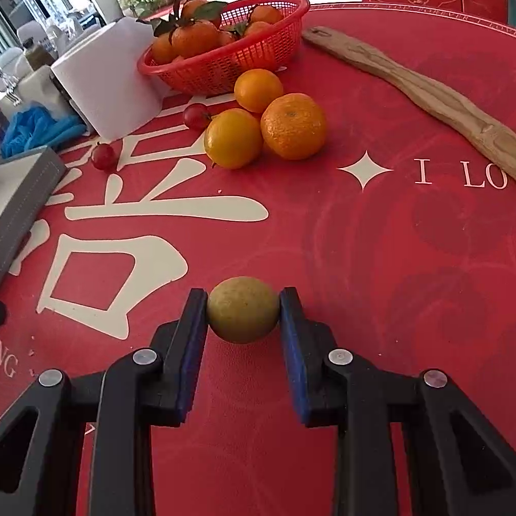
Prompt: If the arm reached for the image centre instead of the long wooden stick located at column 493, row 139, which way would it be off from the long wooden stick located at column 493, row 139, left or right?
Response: left

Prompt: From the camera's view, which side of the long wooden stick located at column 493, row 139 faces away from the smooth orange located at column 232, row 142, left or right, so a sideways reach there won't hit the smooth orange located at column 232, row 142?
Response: right

